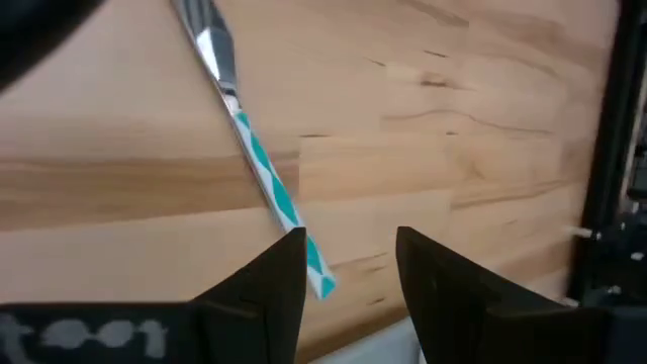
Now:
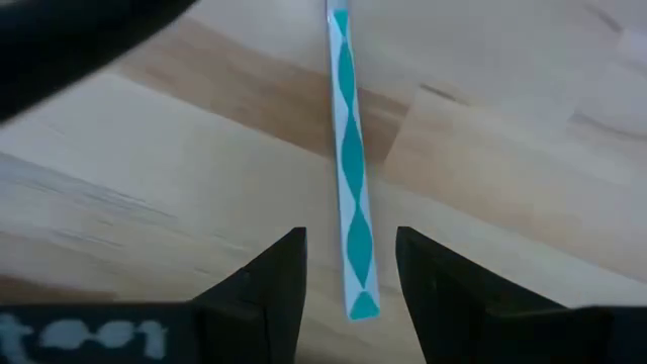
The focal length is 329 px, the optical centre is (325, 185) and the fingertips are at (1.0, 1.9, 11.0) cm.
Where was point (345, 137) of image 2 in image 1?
[273, 187]
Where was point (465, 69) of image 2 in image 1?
[320, 115]
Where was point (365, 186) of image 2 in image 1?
[296, 211]
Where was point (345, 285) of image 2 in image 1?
[308, 277]
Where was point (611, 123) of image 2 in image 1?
[400, 114]
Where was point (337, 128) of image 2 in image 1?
[266, 185]
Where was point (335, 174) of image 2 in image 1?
[273, 214]
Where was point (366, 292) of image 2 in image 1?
[326, 276]
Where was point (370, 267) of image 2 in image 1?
[320, 260]
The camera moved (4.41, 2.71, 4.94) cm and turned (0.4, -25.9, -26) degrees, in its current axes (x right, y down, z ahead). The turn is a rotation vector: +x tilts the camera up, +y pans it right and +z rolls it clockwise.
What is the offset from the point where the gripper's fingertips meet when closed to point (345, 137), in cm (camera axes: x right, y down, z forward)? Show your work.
Same point in image 1: (273, 187)
Lens distortion: small
Without the rotation = (273, 187) rotated by (-0.4, 25.9, 26) degrees = (424, 200)
Disparity in x = 424 − 345 = 79 px
Pixels from centre = 424 − 325 = 99 px
Depth = (focal length × move right − pixels from centre × move ahead) / disparity = (329 × 4.41 − 99 × 4.94) / 79 = (1450.89 − 489.06) / 79 = 961.83 / 79 = 12.2 cm
Right of the camera = (x − centre x) × depth / focal length = (345 − 325) × 12.2 / 329 = 0.7 cm
Down from the camera = (y − centre y) × depth / focal length = (137 − 185) × 12.2 / 329 = -1.8 cm
Offset = (right, down, depth) − fingertips = (0.7, -1.8, 12.2) − (1.0, 1.9, 11.0) = (-0.3, -3.7, 1.2) cm
If I closed now, would that point be between the fingertips? no
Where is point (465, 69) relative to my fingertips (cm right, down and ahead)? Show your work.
Same point in image 1: (320, 115)
Lens distortion: small
Without the rotation = (320, 115) rotated by (-0.4, 25.9, 26) degrees = (510, 151)
Disparity in y = 151 − 69 = 82 px
Pixels from centre = 151 − 185 = -34 px
Depth = (focal length × move down − pixels from centre × move ahead) / disparity = (329 × 2.71 − (-34) × 4.94) / 82 = (891.59 − (-167.96)) / 82 = 1059.55 / 82 = 12.9 cm
Right of the camera = (x − centre x) × depth / focal length = (465 − 325) × 12.9 / 329 = 5.5 cm
Down from the camera = (y − centre y) × depth / focal length = (69 − 185) × 12.9 / 329 = -4.5 cm
Offset = (right, down, depth) − fingertips = (5.5, -4.5, 12.9) − (1.0, 1.9, 11.0) = (4.5, -6.4, 1.9) cm
If I closed now, would that point be between the fingertips? no
